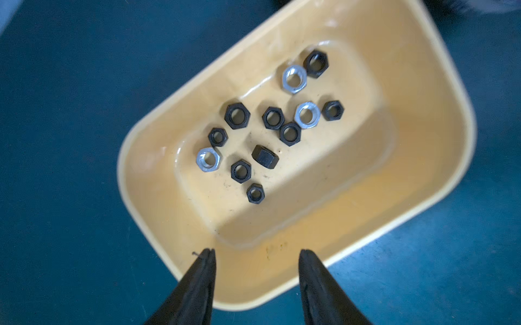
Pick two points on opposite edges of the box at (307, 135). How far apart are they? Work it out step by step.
Real span ≈ 23.9 cm
Edges: (143, 233), (447, 53)
Span in the image = √((447 − 143)² + (233 − 53)²) = 353 px
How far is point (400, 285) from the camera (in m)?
0.209
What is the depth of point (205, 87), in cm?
13.4
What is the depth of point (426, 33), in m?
0.113
